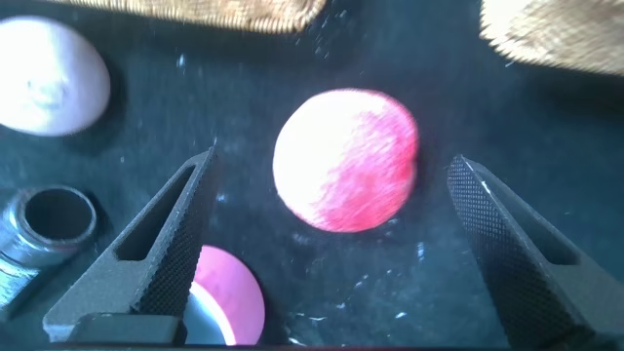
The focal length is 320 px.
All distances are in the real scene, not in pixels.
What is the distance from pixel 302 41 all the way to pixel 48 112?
156mm

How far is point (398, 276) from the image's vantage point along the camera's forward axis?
185mm

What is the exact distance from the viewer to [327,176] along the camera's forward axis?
12.5 centimetres

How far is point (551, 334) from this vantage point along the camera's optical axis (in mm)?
72

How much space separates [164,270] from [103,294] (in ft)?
0.045

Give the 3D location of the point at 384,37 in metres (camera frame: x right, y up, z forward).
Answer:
(0.042, 0.079, 0.177)

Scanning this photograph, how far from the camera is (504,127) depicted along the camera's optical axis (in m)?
0.167

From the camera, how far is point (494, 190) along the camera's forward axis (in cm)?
10.4

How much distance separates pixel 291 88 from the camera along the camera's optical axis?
0.191 m

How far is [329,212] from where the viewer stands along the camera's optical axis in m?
0.131

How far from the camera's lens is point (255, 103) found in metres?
0.196

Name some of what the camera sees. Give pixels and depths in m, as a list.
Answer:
- red-pink peach (346,161): 0.121 m

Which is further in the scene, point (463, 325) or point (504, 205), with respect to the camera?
point (463, 325)

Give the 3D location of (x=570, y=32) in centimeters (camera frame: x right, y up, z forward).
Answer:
(10.9, 6.1, 13.1)

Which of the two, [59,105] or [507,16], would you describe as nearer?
[507,16]

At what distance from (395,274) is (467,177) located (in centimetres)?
9.0

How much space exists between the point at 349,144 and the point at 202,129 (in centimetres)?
12.0

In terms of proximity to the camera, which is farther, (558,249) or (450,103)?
(450,103)
